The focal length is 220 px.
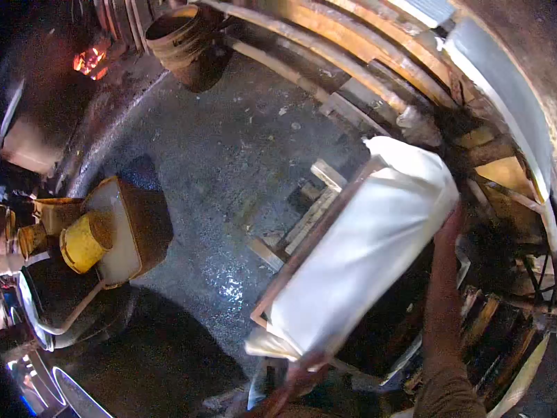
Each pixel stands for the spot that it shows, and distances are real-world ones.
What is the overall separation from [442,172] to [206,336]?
1426 millimetres

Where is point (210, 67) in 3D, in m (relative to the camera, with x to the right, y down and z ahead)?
(-0.480, -0.944, 1.169)

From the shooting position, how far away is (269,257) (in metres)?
0.720

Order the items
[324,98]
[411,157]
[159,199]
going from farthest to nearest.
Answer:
[159,199]
[324,98]
[411,157]

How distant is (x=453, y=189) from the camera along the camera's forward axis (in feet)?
1.377

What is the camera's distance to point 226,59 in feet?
3.876

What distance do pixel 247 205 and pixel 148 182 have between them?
2.235 ft

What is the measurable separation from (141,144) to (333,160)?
4.152ft

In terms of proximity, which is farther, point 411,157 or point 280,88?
point 280,88

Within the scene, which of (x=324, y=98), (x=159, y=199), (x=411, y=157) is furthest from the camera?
(x=159, y=199)

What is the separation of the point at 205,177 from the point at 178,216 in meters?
0.277

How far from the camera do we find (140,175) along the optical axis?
119.3cm

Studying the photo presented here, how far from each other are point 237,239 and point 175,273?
1.459 feet

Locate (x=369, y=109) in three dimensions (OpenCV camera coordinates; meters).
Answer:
(0.424, -0.475, 0.875)

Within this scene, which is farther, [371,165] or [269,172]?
[269,172]

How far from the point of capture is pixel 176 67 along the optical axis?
121.6 cm

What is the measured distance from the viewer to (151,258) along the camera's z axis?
3.773 feet

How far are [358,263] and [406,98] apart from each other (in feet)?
3.415

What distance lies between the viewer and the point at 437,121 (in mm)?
637

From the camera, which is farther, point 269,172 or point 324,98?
point 269,172

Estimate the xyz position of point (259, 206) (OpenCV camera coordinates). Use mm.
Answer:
(-103, -15, 1171)

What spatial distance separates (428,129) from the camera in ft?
2.144

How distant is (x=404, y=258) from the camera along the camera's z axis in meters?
0.427
